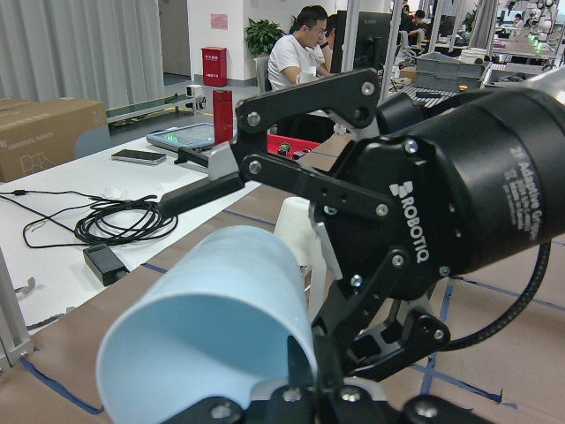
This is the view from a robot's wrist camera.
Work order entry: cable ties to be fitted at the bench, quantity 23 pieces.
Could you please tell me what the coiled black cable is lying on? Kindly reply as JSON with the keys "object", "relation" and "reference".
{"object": "coiled black cable", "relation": "on", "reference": "white table"}
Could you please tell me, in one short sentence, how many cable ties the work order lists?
The work order lists 23 pieces.
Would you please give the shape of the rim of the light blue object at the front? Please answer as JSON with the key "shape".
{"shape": "round"}
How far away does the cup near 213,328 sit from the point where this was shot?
Approximately 19.7 cm.
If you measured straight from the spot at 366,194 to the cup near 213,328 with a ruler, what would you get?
I get 9.7 cm.
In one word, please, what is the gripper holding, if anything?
Cup
